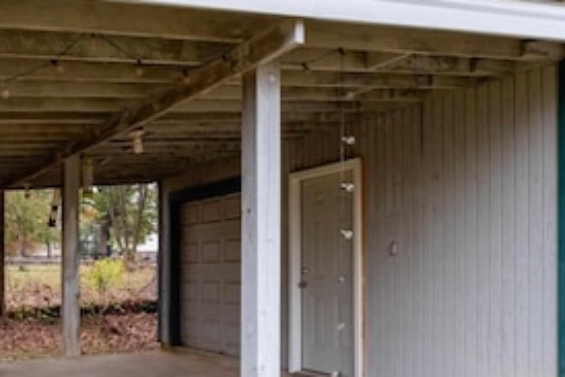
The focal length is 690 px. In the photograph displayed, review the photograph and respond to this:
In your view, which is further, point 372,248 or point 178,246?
point 178,246

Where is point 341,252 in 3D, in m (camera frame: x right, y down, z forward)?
(0.53, 0.63, 6.79)

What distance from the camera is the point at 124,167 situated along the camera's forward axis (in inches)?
355

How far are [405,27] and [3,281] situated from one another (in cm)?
900

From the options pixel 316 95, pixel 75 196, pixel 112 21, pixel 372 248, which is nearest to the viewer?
pixel 112 21

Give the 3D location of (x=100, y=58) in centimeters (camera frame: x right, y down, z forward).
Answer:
(-98, -70, 369)

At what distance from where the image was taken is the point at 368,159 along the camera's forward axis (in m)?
6.63

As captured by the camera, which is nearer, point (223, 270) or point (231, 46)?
point (231, 46)

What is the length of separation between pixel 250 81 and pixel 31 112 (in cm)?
227

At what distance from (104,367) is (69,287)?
1118mm

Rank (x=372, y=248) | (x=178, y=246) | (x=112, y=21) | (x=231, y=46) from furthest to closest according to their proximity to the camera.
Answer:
(x=178, y=246) > (x=372, y=248) > (x=231, y=46) > (x=112, y=21)

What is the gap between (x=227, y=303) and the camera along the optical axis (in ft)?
28.1

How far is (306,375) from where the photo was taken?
280 inches

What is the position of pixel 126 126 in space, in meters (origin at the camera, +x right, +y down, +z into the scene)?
(-1.22, -0.48, 5.33)

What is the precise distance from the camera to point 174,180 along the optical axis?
975cm

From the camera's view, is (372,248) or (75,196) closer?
(372,248)

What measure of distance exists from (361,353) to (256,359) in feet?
11.0

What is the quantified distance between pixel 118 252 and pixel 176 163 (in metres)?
10.8

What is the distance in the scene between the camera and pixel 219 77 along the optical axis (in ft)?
12.6

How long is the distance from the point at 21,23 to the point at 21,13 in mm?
43

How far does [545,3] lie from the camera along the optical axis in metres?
4.21

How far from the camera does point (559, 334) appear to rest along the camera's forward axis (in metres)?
4.93

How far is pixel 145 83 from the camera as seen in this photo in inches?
176
